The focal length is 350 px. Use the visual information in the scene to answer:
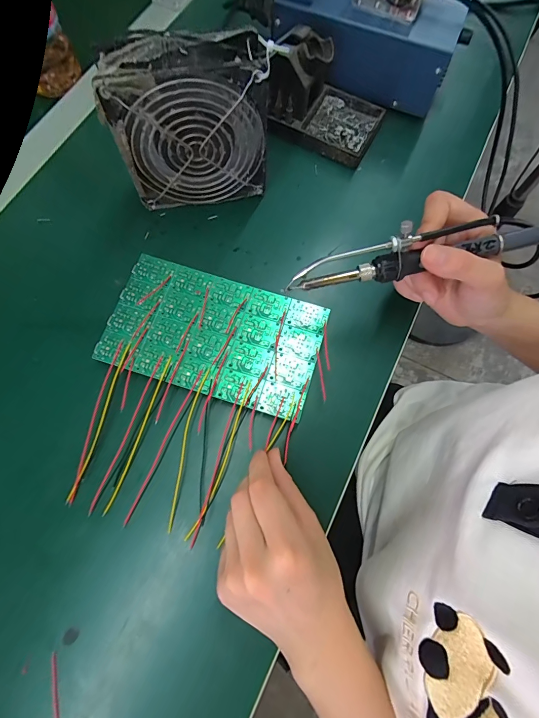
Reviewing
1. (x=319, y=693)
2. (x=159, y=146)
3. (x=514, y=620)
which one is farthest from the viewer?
(x=159, y=146)

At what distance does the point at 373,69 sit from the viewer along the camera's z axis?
1.239 feet

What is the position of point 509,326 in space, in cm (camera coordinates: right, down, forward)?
(20.1, -2.8, 29.3)

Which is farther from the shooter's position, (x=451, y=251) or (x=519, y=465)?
(x=451, y=251)

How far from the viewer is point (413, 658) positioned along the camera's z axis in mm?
190

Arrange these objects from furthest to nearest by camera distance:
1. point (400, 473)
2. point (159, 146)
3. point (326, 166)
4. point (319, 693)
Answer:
point (326, 166) → point (400, 473) → point (159, 146) → point (319, 693)

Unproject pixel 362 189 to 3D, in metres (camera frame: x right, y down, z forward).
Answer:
(0.098, -0.177, 0.366)

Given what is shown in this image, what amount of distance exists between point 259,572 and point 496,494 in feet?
0.446

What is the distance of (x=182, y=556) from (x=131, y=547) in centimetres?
3.8

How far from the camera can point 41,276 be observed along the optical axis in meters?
0.318

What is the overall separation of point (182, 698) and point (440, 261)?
0.343 metres

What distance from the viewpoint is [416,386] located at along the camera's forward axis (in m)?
0.448

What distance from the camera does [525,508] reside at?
0.563ft

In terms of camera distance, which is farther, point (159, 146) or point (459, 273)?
point (159, 146)

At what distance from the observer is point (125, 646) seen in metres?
0.237

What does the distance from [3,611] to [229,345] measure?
0.804ft

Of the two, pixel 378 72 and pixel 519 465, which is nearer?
pixel 519 465

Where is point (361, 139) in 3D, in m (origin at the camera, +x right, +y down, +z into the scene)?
(0.098, -0.232, 0.370)

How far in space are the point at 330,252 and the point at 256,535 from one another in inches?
9.96

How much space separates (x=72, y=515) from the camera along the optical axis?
263mm

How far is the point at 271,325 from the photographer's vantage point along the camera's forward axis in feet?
0.979

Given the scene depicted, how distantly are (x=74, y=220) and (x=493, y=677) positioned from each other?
439 millimetres

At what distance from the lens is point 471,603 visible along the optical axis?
0.166 metres
